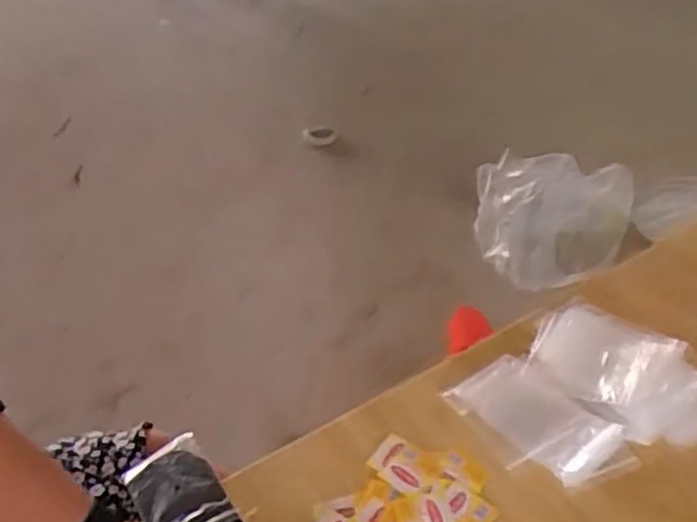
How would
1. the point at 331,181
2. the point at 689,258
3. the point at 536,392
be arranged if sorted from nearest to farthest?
the point at 536,392 < the point at 689,258 < the point at 331,181

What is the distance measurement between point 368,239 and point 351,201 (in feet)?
0.505

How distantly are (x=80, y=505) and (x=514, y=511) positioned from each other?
1.037 feet

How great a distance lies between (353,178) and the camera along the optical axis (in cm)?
178.9

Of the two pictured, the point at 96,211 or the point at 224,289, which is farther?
the point at 96,211

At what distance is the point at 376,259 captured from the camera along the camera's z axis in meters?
1.594

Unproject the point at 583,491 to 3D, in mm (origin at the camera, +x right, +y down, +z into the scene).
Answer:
(184, 181, 555)

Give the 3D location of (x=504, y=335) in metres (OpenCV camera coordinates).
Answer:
(0.151, 0.071, 0.684)

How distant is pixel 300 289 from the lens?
1581mm

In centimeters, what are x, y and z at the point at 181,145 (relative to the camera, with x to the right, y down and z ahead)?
(-49.2, -34.0, 208.7)

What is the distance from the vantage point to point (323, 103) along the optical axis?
2.004m

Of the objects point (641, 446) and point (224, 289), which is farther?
point (224, 289)

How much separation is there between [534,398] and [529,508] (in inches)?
4.20

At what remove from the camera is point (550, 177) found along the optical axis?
1.436m

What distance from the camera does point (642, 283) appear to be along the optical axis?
72.7 cm

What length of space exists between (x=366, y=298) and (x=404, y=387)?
87.8 centimetres

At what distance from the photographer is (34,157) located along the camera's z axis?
199.5 cm

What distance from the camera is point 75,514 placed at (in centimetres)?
41.2

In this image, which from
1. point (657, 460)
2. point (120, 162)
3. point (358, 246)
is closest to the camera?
point (657, 460)

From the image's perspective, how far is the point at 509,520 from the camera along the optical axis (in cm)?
54.0

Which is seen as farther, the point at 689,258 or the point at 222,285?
the point at 222,285

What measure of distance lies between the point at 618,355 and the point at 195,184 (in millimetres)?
1566

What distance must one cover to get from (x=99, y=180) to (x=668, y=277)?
166.8cm
